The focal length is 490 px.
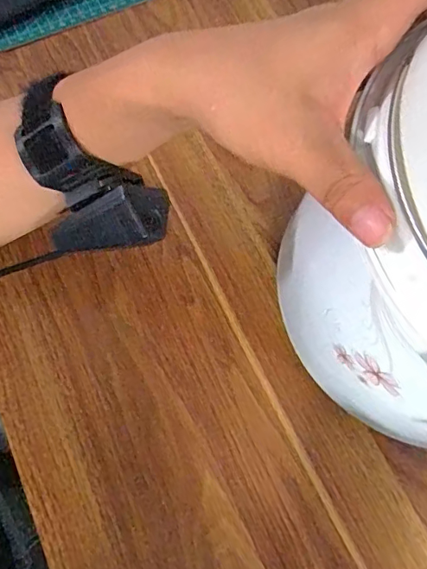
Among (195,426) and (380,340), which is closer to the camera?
(380,340)

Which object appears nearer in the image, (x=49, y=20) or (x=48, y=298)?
(x=48, y=298)

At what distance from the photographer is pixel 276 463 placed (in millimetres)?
333

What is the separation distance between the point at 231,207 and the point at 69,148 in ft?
0.553

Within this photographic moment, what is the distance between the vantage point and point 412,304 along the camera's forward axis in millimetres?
188

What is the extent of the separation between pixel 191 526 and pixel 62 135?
25.0 cm

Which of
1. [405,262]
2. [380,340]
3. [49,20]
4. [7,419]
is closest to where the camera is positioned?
[405,262]

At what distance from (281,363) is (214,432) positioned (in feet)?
0.218

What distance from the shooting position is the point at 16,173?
254mm

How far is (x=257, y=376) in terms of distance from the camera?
0.350 m

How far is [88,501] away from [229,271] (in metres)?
0.185

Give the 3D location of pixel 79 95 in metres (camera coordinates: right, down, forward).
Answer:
(-0.064, -0.090, 0.225)

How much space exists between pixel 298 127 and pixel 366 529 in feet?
0.867

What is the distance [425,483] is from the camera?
33.8 cm

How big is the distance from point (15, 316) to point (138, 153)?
6.66 inches

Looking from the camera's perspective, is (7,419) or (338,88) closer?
(338,88)

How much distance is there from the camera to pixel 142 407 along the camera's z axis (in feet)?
1.106

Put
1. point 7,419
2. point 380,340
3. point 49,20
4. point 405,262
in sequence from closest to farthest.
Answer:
point 405,262
point 380,340
point 7,419
point 49,20

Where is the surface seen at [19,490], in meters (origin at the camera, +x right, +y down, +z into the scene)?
(-0.181, 0.192, 0.449)

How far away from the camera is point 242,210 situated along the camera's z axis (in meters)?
0.388

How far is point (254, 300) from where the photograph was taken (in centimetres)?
36.6

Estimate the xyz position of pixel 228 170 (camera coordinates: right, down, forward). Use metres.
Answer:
(0.012, -0.092, 0.394)

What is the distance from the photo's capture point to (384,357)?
226 millimetres
